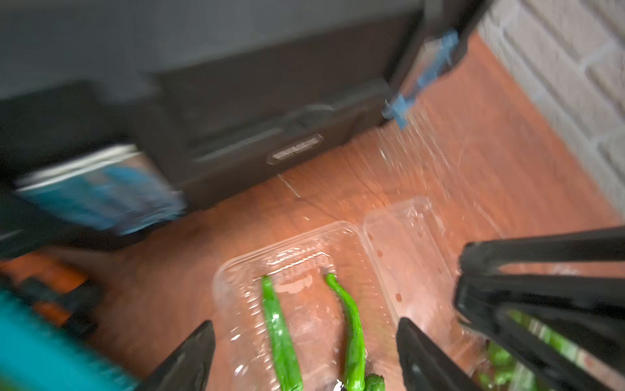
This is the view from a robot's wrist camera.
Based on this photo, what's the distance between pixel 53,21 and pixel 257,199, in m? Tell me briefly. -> Measured in 3D, the distance from pixel 53,21 to pixel 257,199 is 0.188 m.
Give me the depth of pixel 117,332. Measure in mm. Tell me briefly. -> The camera sees pixel 117,332 at a depth of 194 mm.
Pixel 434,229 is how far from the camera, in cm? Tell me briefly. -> The camera is separated from pixel 434,229 by 28.4 cm.
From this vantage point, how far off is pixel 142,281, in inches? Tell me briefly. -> From where the picture was taken, pixel 142,281 is about 8.2 in away.
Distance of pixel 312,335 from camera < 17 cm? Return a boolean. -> False
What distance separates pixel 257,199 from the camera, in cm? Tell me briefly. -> Pixel 257,199 has a depth from the camera of 25.2 cm.
